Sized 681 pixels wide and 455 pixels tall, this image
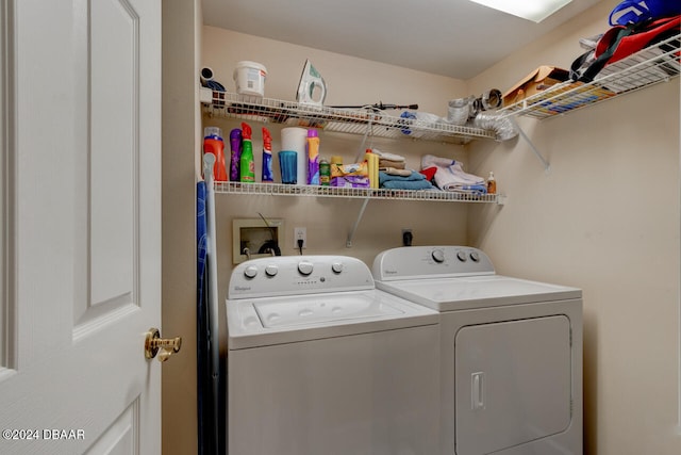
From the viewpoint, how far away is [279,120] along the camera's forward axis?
1782mm

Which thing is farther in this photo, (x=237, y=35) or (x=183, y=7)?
(x=237, y=35)

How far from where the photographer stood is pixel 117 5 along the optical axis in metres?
0.64

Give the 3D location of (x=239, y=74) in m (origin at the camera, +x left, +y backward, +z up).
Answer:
(0.46, -1.42, 0.70)

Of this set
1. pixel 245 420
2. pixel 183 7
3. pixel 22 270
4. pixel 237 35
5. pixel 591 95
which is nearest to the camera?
pixel 22 270

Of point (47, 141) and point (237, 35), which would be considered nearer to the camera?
point (47, 141)

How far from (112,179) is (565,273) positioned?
199 centimetres

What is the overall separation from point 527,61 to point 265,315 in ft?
6.72

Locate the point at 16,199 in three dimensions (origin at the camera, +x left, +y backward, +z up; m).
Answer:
(0.39, -0.38, 0.03)

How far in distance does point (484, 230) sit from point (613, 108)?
965 millimetres

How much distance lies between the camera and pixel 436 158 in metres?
2.09

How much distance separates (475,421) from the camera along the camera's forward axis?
4.07ft

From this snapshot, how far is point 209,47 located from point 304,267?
4.30ft

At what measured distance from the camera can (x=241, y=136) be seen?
5.19 ft

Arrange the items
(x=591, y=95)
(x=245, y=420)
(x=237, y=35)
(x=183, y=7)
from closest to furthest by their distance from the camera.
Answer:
(x=245, y=420) < (x=183, y=7) < (x=591, y=95) < (x=237, y=35)

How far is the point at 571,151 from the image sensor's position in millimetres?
1640

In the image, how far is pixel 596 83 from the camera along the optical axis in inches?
51.1

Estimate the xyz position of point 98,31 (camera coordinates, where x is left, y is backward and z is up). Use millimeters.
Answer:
(442, -569, 358)

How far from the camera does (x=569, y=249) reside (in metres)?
1.65

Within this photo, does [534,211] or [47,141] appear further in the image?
[534,211]

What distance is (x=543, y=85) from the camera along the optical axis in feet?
4.81

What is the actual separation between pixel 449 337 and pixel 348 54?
5.73 feet

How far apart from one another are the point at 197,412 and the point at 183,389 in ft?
0.36
